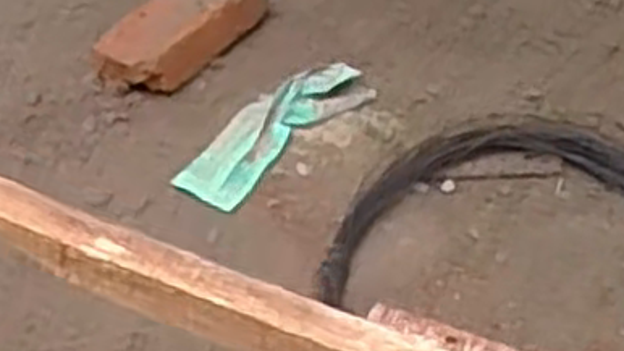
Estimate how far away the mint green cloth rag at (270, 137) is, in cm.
100.6
